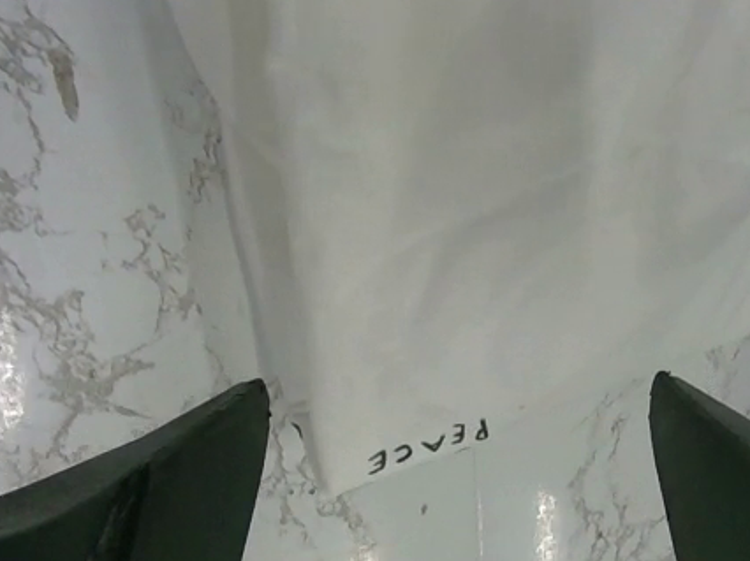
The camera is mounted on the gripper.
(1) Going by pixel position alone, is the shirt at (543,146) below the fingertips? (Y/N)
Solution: N
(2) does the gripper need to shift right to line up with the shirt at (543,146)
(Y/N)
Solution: Y
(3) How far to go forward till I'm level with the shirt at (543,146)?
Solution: ~4.3 in
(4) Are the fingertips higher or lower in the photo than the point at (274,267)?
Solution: lower
